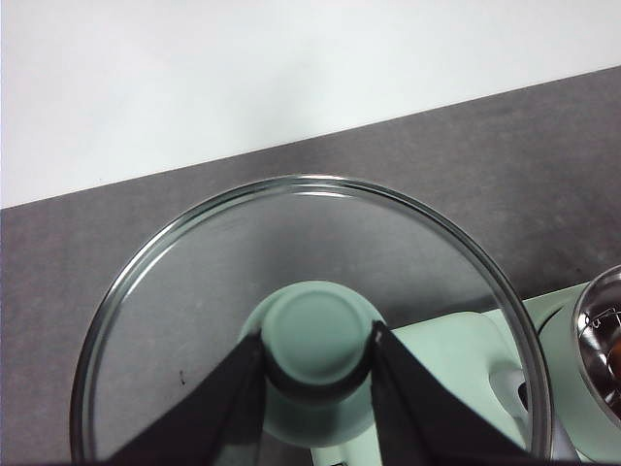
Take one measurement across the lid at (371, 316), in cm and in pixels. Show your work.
True span ~ 15.2 cm
Endpoints: (94, 318), (526, 315)
Apparent span = sqrt((526 - 94)**2 + (318 - 315)**2) = 432 px
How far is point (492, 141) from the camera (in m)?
0.608
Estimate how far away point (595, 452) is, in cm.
35.3
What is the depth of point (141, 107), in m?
0.505
